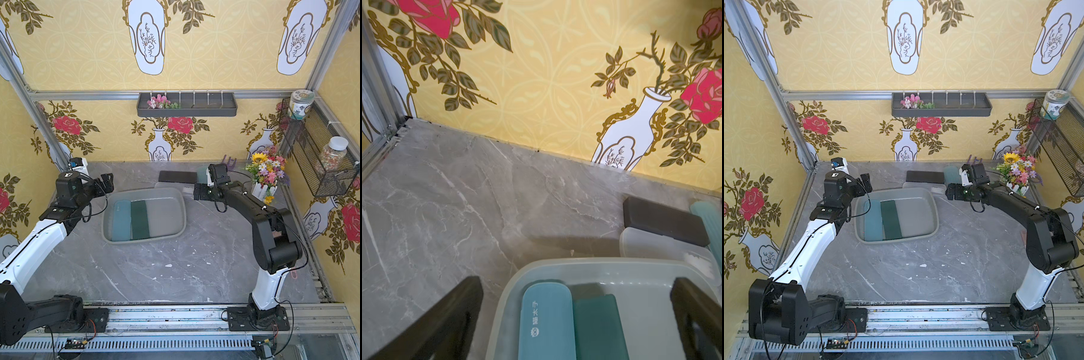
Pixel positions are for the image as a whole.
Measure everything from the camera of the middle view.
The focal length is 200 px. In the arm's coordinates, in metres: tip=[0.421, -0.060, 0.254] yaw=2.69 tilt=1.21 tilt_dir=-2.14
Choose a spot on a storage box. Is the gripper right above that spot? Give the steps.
Storage box: pixel (595, 267)
Where the gripper would land: (523, 336)
Gap right in the picture ~ 0.096 m
Gap up in the picture ~ 0.081 m
Picture right, in the arm's axes = (cos(yaw), sin(yaw)) = (cos(2.69), sin(2.69)) = (-0.900, 0.436)
Picture up, in the arm's axes = (-sin(yaw), cos(yaw)) = (-0.436, -0.900)
Move = gap right * picture right + gap up * picture up = 0.096 * (-0.900, 0.436) + 0.081 * (-0.436, -0.900) = (-0.122, -0.031) m
Target = tip + move = (0.421, -0.060) + (-0.122, -0.031) = (0.299, -0.091) m
Distance to move = sqrt((-0.122)**2 + (-0.031)**2) = 0.126 m
Lined up (within 0.02 m)? 0.126 >= 0.02, so no
